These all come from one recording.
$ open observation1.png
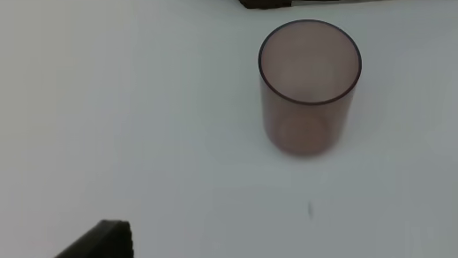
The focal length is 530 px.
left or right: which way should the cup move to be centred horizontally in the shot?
left

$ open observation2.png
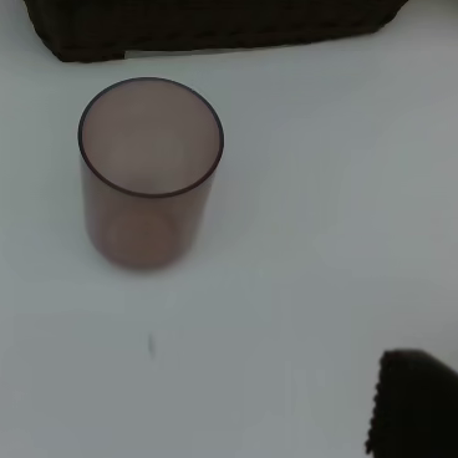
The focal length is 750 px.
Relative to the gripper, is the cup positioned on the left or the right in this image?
right

